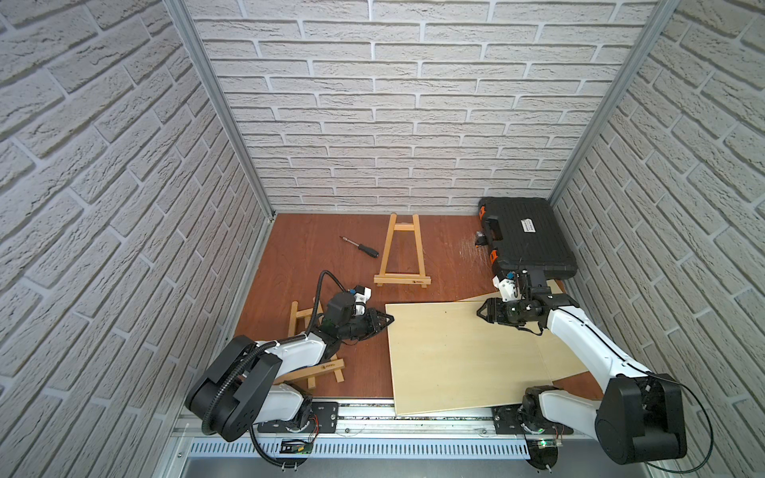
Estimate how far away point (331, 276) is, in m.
0.818
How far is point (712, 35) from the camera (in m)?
0.608
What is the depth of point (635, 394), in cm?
41.0
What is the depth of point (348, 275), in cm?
103.4
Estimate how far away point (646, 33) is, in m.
0.745
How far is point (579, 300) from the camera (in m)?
1.039
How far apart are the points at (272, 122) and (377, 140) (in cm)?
35.1
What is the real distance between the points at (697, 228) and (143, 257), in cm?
121.9
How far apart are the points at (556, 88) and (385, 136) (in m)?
0.550
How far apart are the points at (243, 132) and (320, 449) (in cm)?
98.4
